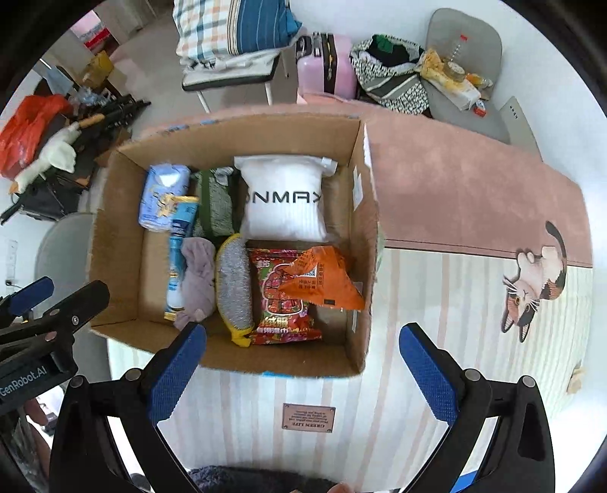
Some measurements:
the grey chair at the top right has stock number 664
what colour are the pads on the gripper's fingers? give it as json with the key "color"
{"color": "blue"}
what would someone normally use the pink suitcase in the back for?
carrying clothes when travelling
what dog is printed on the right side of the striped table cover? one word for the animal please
cat
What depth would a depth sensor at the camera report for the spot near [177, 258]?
About 27.2 cm
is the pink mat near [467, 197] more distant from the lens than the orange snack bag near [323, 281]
Yes
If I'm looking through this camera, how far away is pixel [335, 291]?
About 19.1 cm
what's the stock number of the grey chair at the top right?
stock number 664
